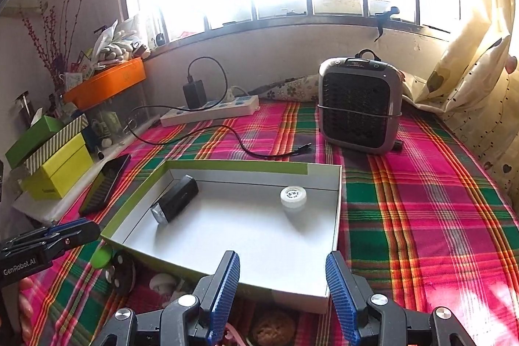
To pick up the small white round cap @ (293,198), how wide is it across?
2.6 centimeters.
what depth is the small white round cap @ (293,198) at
22.6 centimeters.
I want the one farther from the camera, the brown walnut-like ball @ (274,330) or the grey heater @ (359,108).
The grey heater.
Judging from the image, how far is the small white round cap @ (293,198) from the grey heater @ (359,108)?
15.6 centimeters.
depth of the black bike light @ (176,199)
24.5 centimeters.
